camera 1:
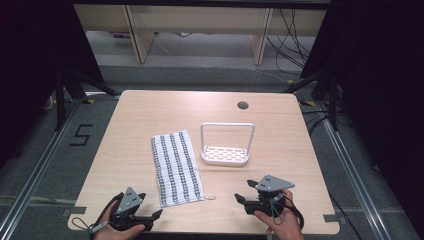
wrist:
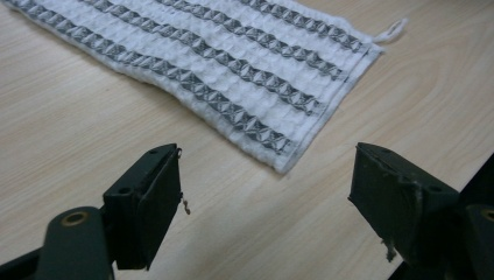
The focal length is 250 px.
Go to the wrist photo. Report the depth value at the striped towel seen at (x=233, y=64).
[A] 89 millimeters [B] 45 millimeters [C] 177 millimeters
C
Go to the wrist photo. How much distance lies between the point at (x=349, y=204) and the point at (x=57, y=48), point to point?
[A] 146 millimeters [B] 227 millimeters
B
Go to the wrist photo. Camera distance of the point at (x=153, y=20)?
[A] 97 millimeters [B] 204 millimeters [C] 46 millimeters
B
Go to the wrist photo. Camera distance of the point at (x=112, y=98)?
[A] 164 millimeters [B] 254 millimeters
A
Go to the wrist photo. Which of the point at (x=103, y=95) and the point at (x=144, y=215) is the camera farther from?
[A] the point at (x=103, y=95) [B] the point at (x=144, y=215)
A
